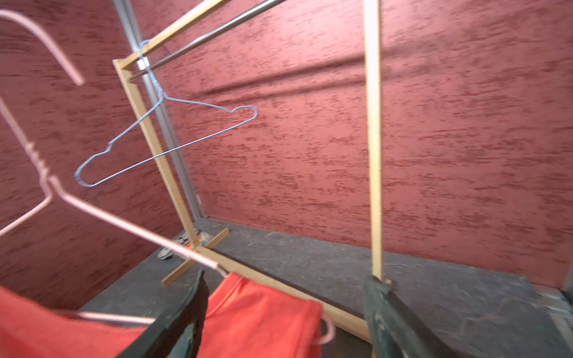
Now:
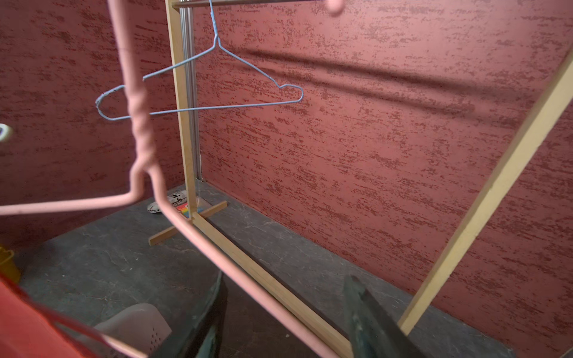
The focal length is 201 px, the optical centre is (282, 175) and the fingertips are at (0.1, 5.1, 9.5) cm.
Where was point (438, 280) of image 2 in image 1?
[375, 221]
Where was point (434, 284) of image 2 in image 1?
[374, 225]
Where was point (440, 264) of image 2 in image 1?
[371, 208]
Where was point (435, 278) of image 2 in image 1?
[373, 220]
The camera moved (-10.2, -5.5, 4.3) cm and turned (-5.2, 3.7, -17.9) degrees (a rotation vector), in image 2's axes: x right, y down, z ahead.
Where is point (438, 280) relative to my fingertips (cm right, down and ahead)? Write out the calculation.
Match in image 1: (375, 221)
Lens distortion: small
With the camera's turn undone = (375, 221) rotated by (5.2, -3.7, 17.9) degrees = (343, 225)
Shift in x = 343 - 438 = -95 px
Pixels from centre = 343 - 282 = 61 px
Depth = (focal length · move right - pixels from centre · move ahead) / shift = (201 · (-10.2) - 61 · 4.3) / (-95) = (-2050.2 - 262.3) / (-95) = -2312.5 / (-95) = 24.3 cm
Right of the camera ≈ 18.9 cm
Down from the camera ≈ 11.9 cm
From the fingertips = (right, down, depth) - fingertips = (18.9, 11.9, 24.3) - (0.1, 5.1, 9.5) = (18.8, 6.8, 14.8) cm
Between the fingers? no
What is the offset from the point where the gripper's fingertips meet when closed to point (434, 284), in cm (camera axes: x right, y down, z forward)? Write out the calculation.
Match in image 1: (374, 225)
Lens distortion: small
With the camera's turn undone = (374, 225) rotated by (5.2, -3.7, 17.9) degrees = (341, 228)
Shift in x = 341 - 434 = -93 px
Pixels from centre = 341 - 282 = 59 px
Depth = (focal length · move right - pixels from centre · move ahead) / shift = (201 · (-10.2) - 59 · 4.3) / (-93) = (-2050.2 - 253.7) / (-93) = -2303.9 / (-93) = 24.8 cm
Right of the camera ≈ 18.8 cm
Down from the camera ≈ 12.6 cm
From the fingertips = (right, down, depth) - fingertips = (18.8, 12.6, 24.8) - (0.1, 5.1, 9.5) = (18.7, 7.5, 15.3) cm
Between the fingers? no
